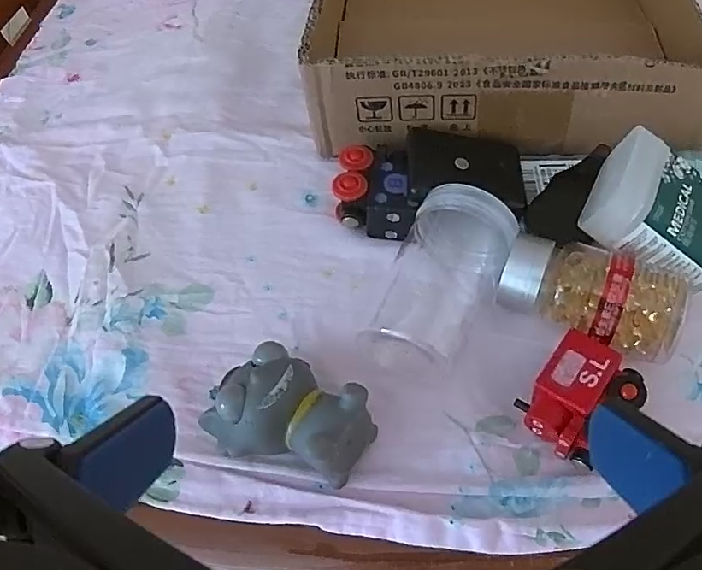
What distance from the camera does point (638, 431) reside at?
11.4 cm

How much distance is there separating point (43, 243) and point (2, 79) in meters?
0.213

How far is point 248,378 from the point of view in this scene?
27.7cm

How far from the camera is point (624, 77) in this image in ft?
1.036

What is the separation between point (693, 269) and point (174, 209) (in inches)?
11.65

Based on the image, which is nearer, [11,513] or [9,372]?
[11,513]

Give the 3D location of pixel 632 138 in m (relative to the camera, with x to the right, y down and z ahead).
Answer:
(0.146, -0.075, 0.303)

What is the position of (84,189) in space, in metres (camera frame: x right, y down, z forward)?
(-0.177, -0.061, 0.393)

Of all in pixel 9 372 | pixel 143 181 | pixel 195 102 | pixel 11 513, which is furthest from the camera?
pixel 195 102

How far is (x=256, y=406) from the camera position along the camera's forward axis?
26.6cm

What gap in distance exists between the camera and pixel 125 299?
34.3cm

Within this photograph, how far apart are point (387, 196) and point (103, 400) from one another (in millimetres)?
185

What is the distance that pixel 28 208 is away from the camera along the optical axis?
38.9 centimetres

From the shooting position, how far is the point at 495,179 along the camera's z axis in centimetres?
34.1

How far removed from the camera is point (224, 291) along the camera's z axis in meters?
0.346

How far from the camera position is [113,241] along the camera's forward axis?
1.200 ft

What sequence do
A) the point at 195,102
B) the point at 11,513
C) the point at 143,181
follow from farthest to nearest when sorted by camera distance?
the point at 195,102
the point at 143,181
the point at 11,513

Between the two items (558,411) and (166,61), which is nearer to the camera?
(558,411)

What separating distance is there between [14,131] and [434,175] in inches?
12.91

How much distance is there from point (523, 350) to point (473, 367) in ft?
0.090

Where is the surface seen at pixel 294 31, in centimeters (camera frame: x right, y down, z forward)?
(-4.6, -19.7, 46.8)

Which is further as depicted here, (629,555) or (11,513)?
(11,513)

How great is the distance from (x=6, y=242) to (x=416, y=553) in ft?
1.034
